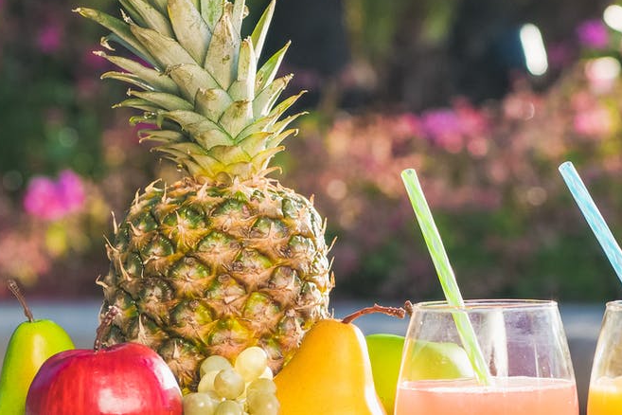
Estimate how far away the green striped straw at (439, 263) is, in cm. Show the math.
Edges: (406, 168), (486, 384)
Physical span ≈ 10.8 cm
Span in pixels = √((486 - 406)² + (384 - 168)²) = 230 px
Focal length ≈ 2300 px
Depth = focal length · physical span / span in pixels = 2300 · 10.8 / 230 = 108.0 cm
